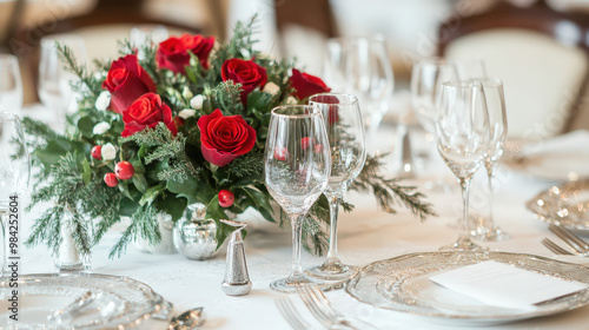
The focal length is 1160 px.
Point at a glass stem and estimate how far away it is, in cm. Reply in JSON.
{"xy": [333, 229], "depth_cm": 135.7}
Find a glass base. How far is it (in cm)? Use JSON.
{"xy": [293, 283], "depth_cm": 132.1}
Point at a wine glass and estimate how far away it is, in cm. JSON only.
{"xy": [297, 173], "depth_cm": 125.6}
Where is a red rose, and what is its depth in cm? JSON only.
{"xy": [126, 83], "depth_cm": 143.3}
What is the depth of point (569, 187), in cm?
167.1
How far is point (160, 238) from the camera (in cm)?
140.6
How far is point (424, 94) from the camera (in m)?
1.780
